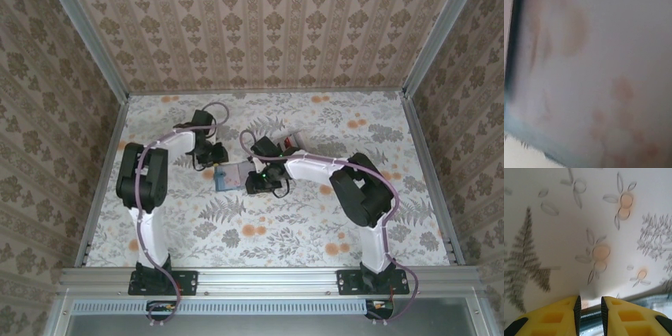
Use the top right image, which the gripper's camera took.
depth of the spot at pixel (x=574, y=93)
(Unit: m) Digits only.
0.097
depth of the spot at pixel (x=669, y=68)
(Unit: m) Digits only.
0.085
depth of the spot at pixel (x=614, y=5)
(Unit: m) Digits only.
0.089
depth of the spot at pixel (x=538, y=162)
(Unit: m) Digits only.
0.108
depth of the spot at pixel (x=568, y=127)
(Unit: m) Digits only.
0.100
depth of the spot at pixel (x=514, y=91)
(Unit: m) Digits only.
0.106
